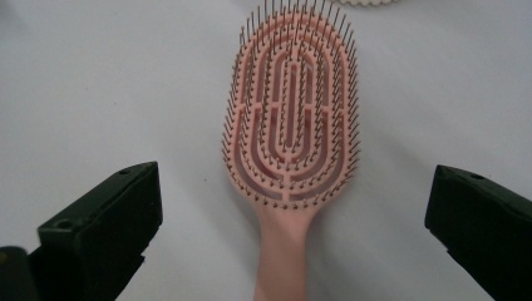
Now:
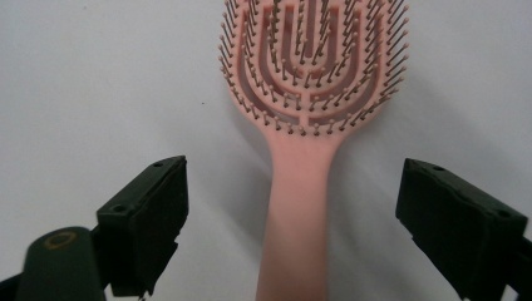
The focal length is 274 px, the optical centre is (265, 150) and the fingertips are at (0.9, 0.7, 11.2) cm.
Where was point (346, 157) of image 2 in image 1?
[320, 226]
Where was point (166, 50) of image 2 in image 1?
[177, 139]
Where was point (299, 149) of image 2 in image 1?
[282, 220]
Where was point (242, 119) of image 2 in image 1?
[237, 195]
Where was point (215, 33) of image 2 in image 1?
[218, 131]
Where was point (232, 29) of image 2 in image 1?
[231, 123]
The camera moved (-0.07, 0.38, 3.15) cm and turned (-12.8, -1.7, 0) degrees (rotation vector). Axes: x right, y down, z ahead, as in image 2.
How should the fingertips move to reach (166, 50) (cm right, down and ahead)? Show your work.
In image 1: (177, 139)
Lens distortion: small
With the camera's turn undone = (177, 139) rotated by (12.8, 1.7, 0) degrees = (183, 76)
Shift in y = 76 - 50 = 26 px
Pixels from centre = 76 - 150 = -74 px
Depth = (focal length * move down - pixels from centre * move ahead) / shift = (274 * 0.38 - (-74) * 3.15) / 26 = (104.12 - (-233.1)) / 26 = 337.22 / 26 = 13.0 cm
Right of the camera = (x - centre x) * depth / focal length = (166 - 265) * 13.0 / 274 = -4.7 cm
Down from the camera = (y - centre y) * depth / focal length = (50 - 150) * 13.0 / 274 = -4.7 cm
Offset = (right, down, depth) - fingertips = (-4.7, -4.7, 13.0) - (0.9, 0.7, 11.2) = (-5.6, -5.4, 1.8) cm
If I closed now, would that point be between the fingertips? no
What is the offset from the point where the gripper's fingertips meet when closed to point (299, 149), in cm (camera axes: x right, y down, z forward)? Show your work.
In image 1: (282, 220)
Lens distortion: small
With the camera's turn undone = (282, 220) rotated by (12.8, 1.7, 0) degrees = (290, 157)
Shift in x = 290 - 299 = -9 px, too small to triangulate
Depth: about 10.0 cm
Right of the camera = (x - centre x) * depth / focal length = (299 - 265) * 10.0 / 274 = 1.2 cm
Down from the camera = (y - centre y) * depth / focal length = (149 - 150) * 10.0 / 274 = 0.0 cm
Offset = (right, down, depth) - fingertips = (1.2, 0.0, 10.0) - (0.9, 0.7, 11.2) = (0.3, -0.7, -1.2) cm
If I closed now, would that point be between the fingertips? maybe
